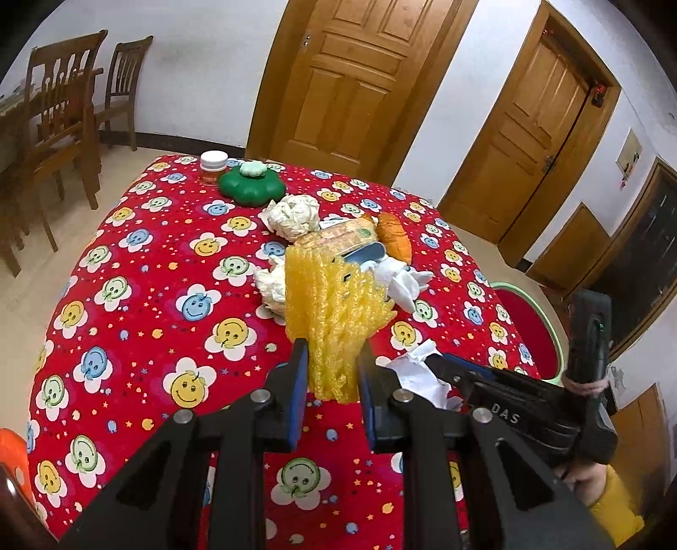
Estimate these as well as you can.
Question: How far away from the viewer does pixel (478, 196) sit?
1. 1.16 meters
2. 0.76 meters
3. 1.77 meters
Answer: 3. 1.77 meters

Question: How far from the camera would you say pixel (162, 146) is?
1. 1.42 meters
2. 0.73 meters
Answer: 1. 1.42 meters

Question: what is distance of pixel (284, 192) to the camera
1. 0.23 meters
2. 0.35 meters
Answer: 2. 0.35 meters

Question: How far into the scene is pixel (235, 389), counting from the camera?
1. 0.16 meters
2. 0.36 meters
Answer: 1. 0.16 meters

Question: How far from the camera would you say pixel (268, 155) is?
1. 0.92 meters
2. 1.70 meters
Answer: 2. 1.70 meters

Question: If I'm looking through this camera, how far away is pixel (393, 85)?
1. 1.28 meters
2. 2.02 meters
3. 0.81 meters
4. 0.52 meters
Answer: 1. 1.28 meters

